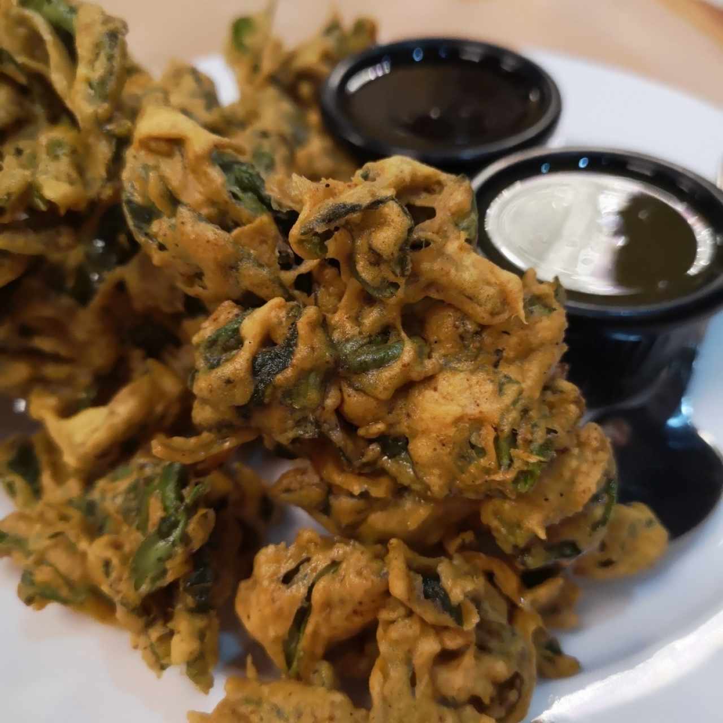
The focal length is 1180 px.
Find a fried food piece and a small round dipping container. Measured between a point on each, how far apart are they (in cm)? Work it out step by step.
Fried food piece: pixel (371, 509), depth ≈ 22.0 cm
Small round dipping container: pixel (440, 103), depth ≈ 34.1 cm
Gap in the image plane ≈ 10.5 cm
Depth gap = 34.1 − 22.0 = 12.1 cm
Distance = √(gap in the image plane² + depth gap²) = √(10.5² + 12.1²) = 16.0 cm
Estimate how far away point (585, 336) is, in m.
0.26
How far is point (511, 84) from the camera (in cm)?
34.6
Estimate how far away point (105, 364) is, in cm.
25.1
